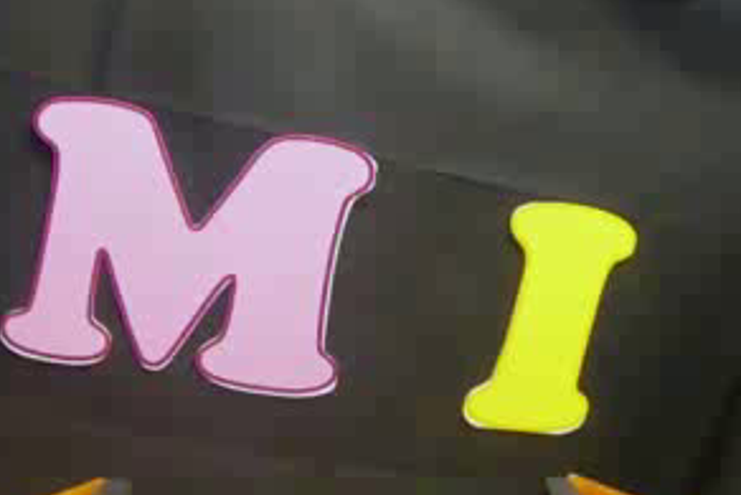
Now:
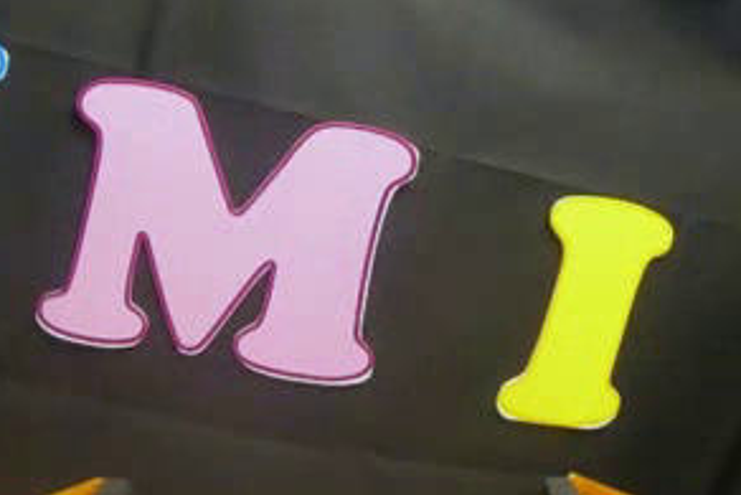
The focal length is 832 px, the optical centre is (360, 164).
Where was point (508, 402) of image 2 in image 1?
[475, 410]
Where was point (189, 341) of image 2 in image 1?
[152, 356]
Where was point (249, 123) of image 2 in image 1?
[206, 138]
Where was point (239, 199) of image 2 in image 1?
[198, 214]
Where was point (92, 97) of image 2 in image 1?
[49, 115]
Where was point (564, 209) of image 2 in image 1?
[525, 216]
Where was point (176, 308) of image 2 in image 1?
[138, 324]
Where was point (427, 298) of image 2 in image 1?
[389, 308]
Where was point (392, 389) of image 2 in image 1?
[356, 400]
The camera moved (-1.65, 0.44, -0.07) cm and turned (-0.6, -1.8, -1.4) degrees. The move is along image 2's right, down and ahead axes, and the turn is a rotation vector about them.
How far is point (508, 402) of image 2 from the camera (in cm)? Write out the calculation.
In image 1: (475, 410)
Lens distortion: too large to triangulate
Depth by eye ≈ 86.8 cm
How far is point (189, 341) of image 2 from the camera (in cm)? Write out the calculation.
In image 1: (152, 356)
Lens distortion: too large to triangulate
Depth by eye ≈ 81.9 cm
